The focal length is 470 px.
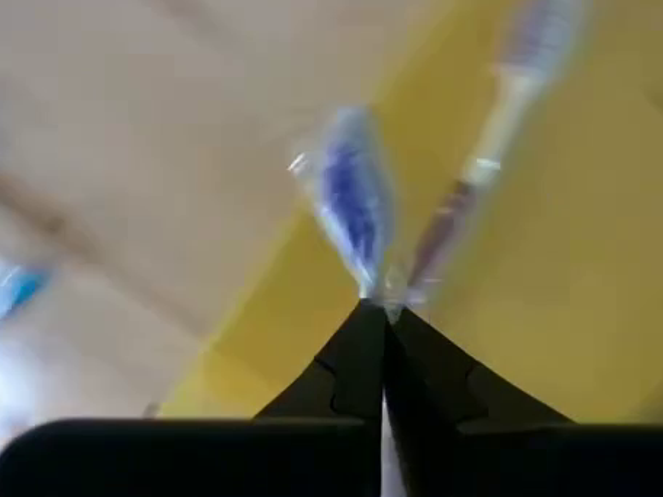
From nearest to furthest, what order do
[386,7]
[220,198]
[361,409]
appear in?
[361,409] < [386,7] < [220,198]

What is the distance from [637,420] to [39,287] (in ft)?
0.890

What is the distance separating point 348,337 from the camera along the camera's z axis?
0.085 metres

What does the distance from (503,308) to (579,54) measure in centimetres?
9.9

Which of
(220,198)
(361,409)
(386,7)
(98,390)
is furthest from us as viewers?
(98,390)

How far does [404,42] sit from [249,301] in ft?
0.381

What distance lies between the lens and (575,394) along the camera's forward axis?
0.204 metres

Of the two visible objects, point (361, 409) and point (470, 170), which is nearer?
point (361, 409)

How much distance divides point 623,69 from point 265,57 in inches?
4.88

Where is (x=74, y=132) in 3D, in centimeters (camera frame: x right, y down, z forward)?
(-9.5, -4.3, 17.6)

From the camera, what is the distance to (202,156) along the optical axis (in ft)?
0.580

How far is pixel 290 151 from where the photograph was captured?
0.175 m

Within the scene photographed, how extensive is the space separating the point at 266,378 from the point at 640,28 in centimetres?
19.6

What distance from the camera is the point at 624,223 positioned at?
0.583 ft

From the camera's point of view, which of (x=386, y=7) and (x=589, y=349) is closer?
(x=386, y=7)

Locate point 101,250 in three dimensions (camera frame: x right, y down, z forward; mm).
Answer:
(-94, 1, 193)

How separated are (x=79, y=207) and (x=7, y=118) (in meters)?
0.039

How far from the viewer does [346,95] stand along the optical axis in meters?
0.167

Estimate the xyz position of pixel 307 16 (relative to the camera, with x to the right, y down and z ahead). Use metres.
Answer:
(-0.008, -0.078, 0.158)

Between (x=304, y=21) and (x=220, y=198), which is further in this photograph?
(x=220, y=198)

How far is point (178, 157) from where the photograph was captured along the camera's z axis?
0.177 meters

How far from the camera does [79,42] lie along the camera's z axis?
16.4cm

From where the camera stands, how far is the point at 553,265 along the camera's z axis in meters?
0.186
